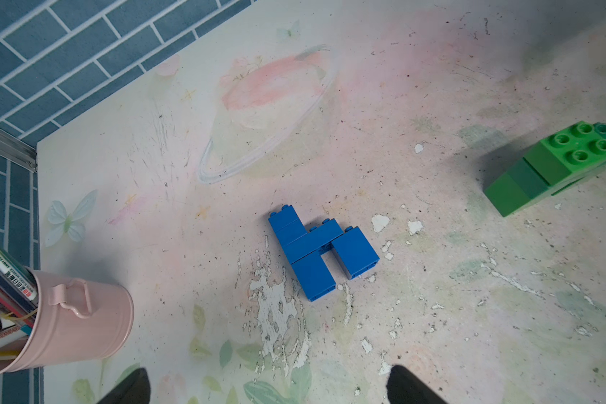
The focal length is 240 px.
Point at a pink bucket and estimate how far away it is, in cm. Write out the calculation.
Location: (85, 317)
Edges: (40, 271), (55, 364)
Size in the image = √((55 − 40)² + (364 − 271)²) = 94 px
Physical size ≈ 9.3 cm
Depth = focal length × physical size ÷ size in the image = 240 × 9.3 ÷ 94 = 23.7 cm
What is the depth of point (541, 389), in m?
0.204
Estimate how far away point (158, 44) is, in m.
0.459
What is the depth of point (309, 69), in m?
0.365
